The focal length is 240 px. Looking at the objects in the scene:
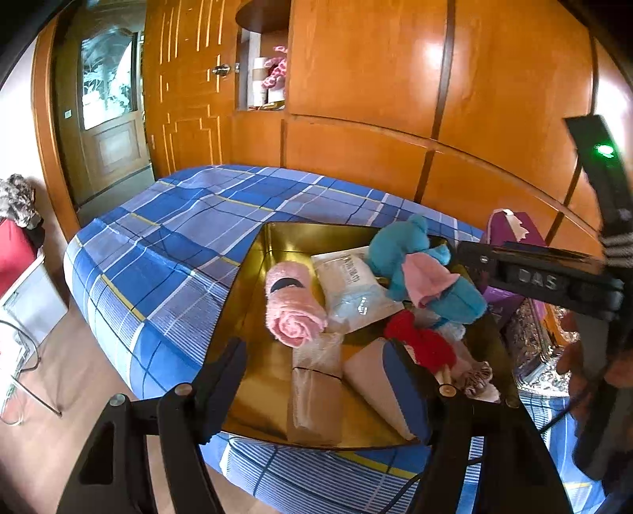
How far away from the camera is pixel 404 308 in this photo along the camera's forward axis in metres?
0.230

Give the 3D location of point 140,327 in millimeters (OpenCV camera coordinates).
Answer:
(-213, 63, 238)

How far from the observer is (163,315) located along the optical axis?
253 mm

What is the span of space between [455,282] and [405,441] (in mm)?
158

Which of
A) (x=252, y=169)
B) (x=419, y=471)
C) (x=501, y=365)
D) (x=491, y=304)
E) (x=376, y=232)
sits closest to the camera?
(x=419, y=471)

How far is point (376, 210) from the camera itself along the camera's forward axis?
47.0cm

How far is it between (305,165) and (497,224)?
522 millimetres

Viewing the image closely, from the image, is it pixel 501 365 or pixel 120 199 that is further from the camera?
pixel 120 199

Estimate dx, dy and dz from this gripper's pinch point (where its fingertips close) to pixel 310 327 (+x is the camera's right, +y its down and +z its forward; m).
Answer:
(-0.003, 0.007, 0.061)

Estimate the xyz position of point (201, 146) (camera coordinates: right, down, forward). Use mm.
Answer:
(-655, -752, 1161)

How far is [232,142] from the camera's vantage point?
2.235 ft

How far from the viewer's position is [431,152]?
1.487 feet

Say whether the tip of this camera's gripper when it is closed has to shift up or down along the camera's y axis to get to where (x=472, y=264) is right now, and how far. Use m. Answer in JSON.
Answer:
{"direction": "up", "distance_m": 0.042}

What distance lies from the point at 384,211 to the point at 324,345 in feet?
1.156

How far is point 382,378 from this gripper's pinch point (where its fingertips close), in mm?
105

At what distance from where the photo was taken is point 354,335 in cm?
25.8

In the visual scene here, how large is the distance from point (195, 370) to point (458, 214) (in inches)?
23.92

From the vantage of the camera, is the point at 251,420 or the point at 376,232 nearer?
the point at 251,420

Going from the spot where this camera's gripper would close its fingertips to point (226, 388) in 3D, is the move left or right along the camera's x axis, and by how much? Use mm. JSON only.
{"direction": "left", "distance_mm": 35}

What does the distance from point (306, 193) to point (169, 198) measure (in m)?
0.336

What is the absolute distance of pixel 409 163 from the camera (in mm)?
493

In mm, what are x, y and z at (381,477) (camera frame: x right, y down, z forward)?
(55, 168, 144)

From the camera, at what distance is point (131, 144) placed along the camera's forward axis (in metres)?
2.208

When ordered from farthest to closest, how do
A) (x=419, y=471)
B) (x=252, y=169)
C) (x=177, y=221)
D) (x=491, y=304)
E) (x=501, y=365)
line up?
1. (x=252, y=169)
2. (x=177, y=221)
3. (x=491, y=304)
4. (x=501, y=365)
5. (x=419, y=471)

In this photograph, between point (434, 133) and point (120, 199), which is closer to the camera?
point (434, 133)

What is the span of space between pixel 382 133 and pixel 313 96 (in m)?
0.198

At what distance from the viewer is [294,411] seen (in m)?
0.156
